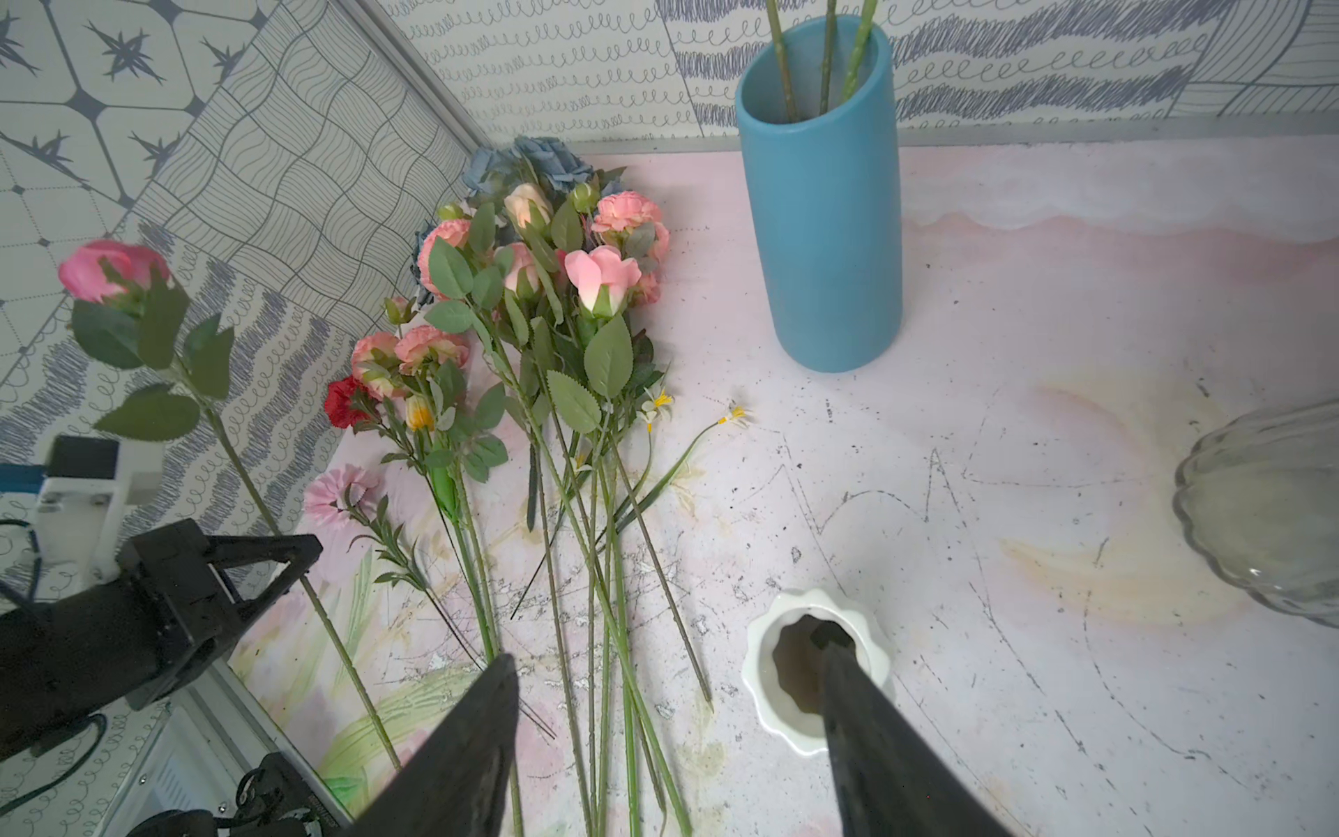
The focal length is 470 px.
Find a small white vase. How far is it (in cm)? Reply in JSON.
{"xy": [783, 719], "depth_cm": 16.8}
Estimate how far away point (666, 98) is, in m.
0.54
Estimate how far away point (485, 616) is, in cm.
43.6
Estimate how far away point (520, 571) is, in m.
0.44
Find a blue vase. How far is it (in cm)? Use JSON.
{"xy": [820, 167], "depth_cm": 22.2}
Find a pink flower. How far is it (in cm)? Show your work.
Pixel: (602, 274)
Edge pixels: (577, 291), (635, 262)
Size in the image = sqrt((635 - 577)^2 + (291 - 262)^2) = 65 px
Physical size ≈ 5.5 cm
Depth = focal length * physical size / size in the image = 470 * 5.5 / 65 = 39.8 cm
